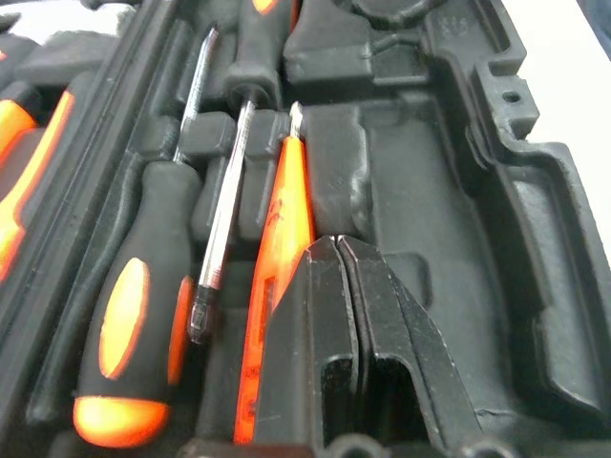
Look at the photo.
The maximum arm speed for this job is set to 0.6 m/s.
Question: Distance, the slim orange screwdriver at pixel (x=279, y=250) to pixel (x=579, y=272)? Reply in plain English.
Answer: A string stretched from the slim orange screwdriver at pixel (x=279, y=250) to pixel (x=579, y=272) would measure 3.2 inches.

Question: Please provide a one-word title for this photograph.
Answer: Tools

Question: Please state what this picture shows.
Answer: The picture shows a black gripper above a moulded black case that holds several hand tools with black and orange colouring.

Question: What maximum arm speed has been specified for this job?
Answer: 0.6 m/s

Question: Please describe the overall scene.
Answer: A black moulded tool case holds screwdrivers and a slim orange tool, while the compartments on the right appear empty. The dark jaws of a gripper extend into the view from the bottom edge. Further orange and black handles are visible at the left, and a bright white surface lies beyond the case at the upper right.

